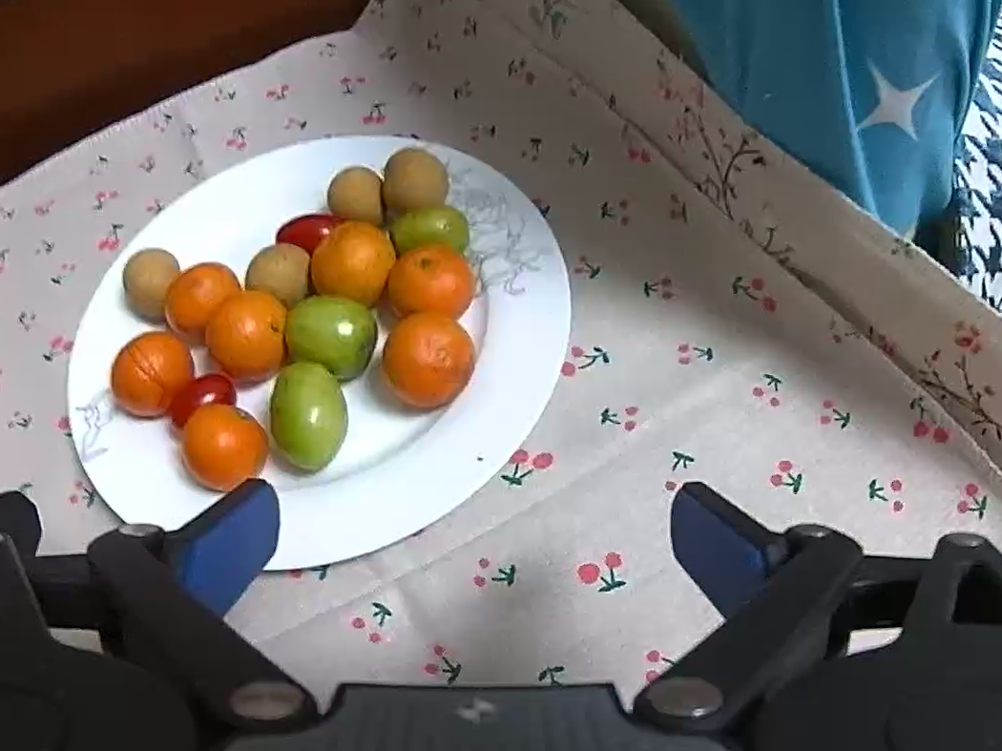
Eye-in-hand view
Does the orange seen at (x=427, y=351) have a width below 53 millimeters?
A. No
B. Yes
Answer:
B
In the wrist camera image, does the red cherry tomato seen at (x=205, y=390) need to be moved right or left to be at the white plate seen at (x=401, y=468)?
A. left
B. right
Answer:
B
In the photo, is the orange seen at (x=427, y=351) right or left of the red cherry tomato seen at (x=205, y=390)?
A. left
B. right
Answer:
B
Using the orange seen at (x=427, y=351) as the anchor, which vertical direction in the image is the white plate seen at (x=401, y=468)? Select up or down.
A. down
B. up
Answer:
A
